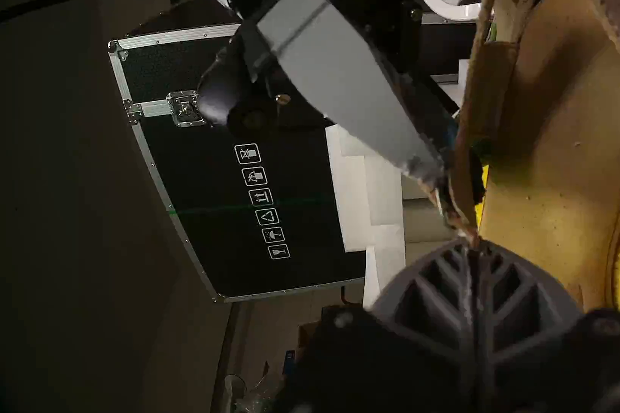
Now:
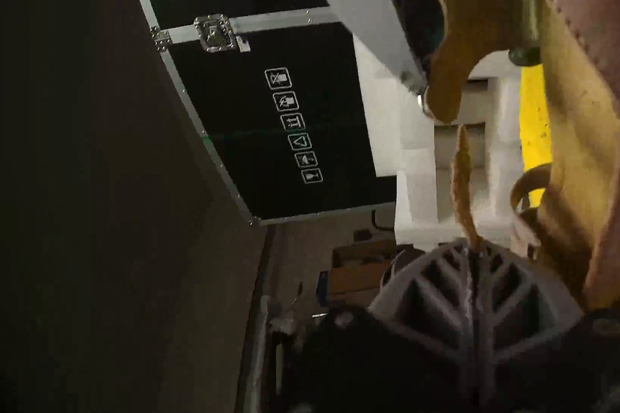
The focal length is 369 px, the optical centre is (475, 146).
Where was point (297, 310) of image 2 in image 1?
[263, 391]
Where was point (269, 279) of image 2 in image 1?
[234, 360]
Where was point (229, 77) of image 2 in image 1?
[199, 153]
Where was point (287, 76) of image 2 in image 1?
[257, 152]
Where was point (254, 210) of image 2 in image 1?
[218, 287]
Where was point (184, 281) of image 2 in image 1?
[146, 358]
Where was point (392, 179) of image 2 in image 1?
[361, 254]
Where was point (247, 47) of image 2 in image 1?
[218, 123]
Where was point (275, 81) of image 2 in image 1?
[244, 157]
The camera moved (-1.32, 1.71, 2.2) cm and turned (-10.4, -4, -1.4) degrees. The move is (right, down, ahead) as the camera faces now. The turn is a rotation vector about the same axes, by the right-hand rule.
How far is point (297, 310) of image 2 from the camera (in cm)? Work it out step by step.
In image 1: (263, 391)
Lens distortion: too large to triangulate
Depth by eye ≈ 215.1 cm
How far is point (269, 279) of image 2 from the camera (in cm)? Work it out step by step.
In image 1: (234, 360)
Lens distortion: too large to triangulate
Depth by eye ≈ 288.5 cm
